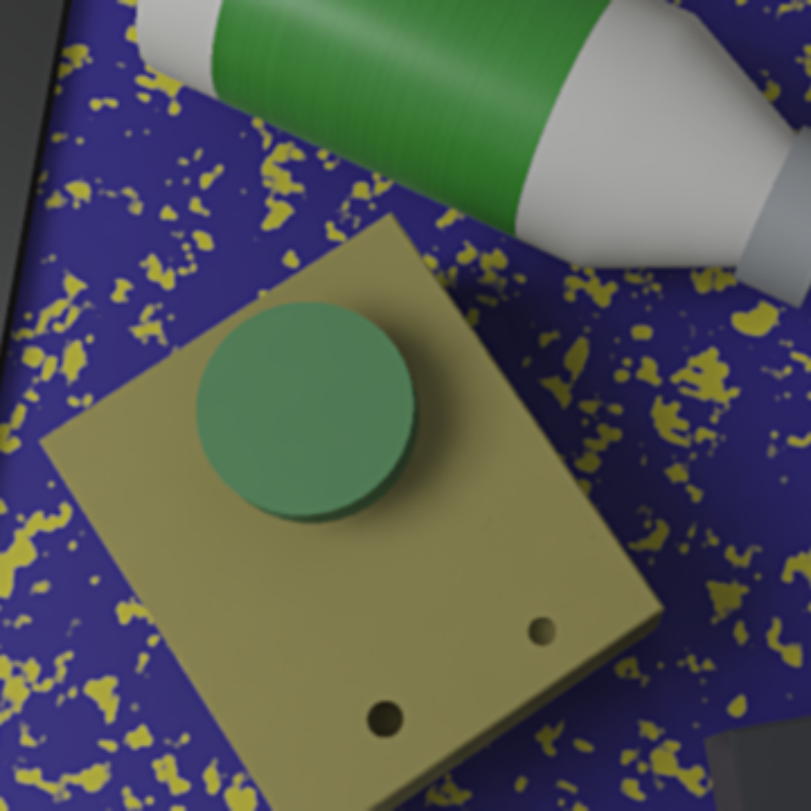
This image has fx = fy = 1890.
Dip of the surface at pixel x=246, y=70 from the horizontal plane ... 61°
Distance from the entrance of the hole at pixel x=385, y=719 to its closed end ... 0.008 m
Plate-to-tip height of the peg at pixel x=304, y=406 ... 0.011 m
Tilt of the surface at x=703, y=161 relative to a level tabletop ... 28°
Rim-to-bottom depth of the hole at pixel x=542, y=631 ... 0.003 m
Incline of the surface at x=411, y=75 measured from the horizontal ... 31°
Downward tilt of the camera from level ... 77°
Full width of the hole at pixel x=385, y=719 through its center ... 0.006 m
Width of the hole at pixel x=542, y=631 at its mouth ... 0.005 m
